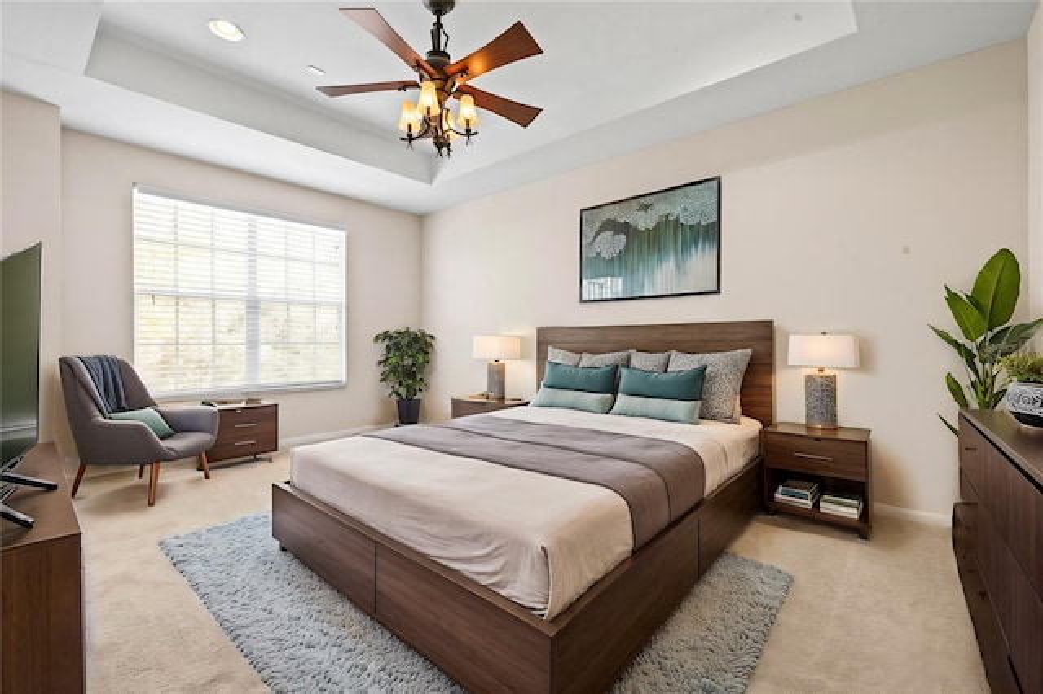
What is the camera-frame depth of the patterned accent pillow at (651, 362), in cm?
371.7
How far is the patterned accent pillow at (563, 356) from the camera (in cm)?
435.9
